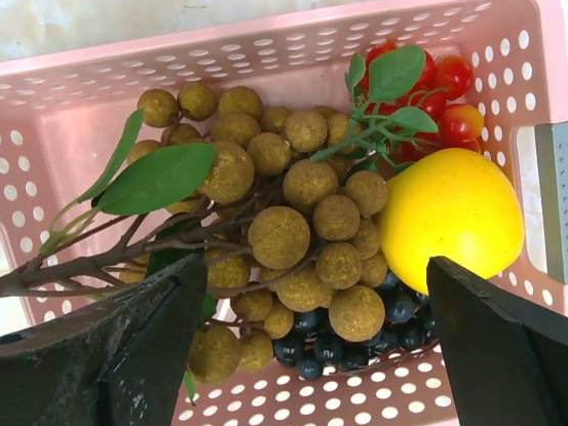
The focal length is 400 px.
Suppose someone nudged the lemon closer to the gripper. In the camera's view, would it shift right or left? Answer: Left
To get rid of the lemon with a single half-width crop, which side should I cut away, right or left? Answer: Right
